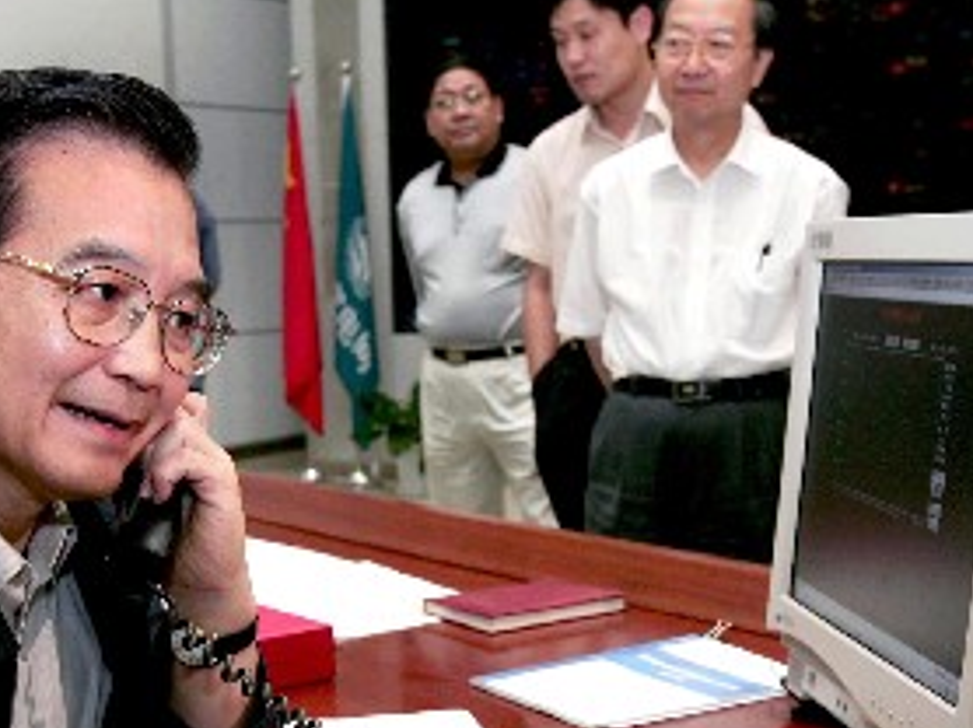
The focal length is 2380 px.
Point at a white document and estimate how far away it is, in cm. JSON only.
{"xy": [642, 684], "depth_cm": 213.9}
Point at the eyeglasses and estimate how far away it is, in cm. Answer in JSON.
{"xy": [120, 309], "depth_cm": 161.4}
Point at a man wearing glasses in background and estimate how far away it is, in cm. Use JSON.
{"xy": [694, 285], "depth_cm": 342.2}
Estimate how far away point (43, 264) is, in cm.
159.8
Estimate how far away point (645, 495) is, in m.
3.48
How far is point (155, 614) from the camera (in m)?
1.82
